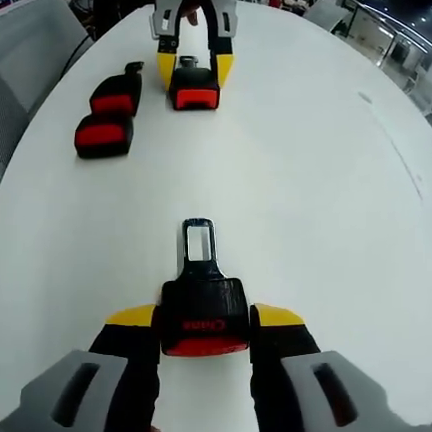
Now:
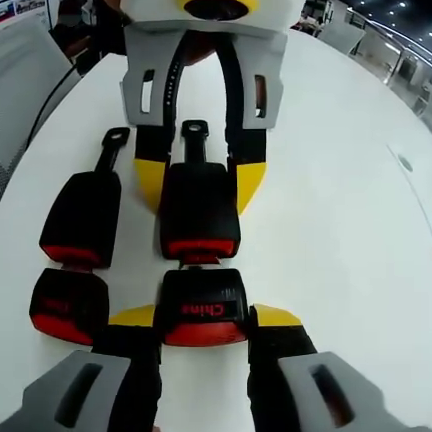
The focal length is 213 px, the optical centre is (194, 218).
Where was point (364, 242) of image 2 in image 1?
[312, 123]
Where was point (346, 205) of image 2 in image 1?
[296, 104]
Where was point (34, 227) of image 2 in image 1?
[72, 115]
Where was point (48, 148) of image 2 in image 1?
[77, 80]
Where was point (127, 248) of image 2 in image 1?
[143, 112]
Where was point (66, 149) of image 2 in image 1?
[92, 79]
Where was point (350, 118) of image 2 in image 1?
[311, 67]
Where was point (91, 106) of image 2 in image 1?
[107, 57]
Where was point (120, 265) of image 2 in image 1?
[138, 119]
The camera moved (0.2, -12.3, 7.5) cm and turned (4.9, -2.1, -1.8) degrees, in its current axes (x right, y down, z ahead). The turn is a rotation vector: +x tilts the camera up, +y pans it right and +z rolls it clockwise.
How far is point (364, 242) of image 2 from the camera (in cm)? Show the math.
Match in image 1: (312, 123)
Lens distortion: too large to triangulate
Depth ~ 15.6 cm
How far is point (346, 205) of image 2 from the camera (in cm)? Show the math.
Match in image 1: (296, 104)
Lens distortion: too large to triangulate
Depth ~ 17.8 cm
